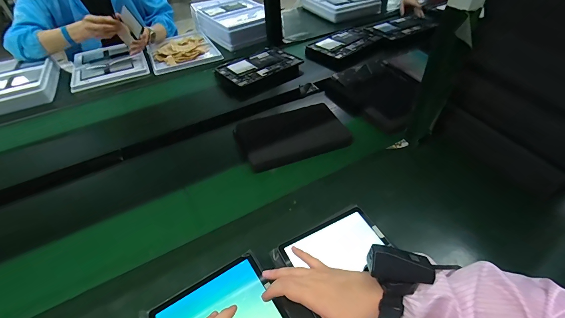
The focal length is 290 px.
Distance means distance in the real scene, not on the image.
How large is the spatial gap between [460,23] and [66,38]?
1.19 meters

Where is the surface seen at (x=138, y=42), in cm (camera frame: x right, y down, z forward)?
(-49.0, -39.7, 99.6)

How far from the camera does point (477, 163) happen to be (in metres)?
0.65

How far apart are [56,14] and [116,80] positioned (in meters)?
0.40

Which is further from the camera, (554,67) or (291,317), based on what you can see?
(554,67)

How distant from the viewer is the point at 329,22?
4.469 ft

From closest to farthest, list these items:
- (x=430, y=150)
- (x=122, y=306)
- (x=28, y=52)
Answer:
(x=122, y=306)
(x=430, y=150)
(x=28, y=52)

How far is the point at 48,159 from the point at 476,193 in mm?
1131

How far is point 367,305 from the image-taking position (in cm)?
34.5

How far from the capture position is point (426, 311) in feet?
1.06

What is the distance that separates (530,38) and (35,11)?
1429 millimetres

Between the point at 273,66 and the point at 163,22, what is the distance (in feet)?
1.96

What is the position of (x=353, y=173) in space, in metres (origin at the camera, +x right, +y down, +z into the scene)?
(0.151, 0.032, 0.622)

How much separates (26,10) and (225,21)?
67.8cm

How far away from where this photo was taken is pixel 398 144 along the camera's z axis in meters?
0.69

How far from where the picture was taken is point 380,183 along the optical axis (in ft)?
2.10

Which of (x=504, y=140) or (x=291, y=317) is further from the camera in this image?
(x=504, y=140)

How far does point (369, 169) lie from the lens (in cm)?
64.5

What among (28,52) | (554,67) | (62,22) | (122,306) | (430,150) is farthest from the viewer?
(62,22)

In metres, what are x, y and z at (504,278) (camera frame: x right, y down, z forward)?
(0.255, 0.137, 0.336)

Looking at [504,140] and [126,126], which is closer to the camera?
[504,140]

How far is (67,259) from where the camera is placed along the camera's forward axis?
559 mm

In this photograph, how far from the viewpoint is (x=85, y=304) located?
1.514 ft
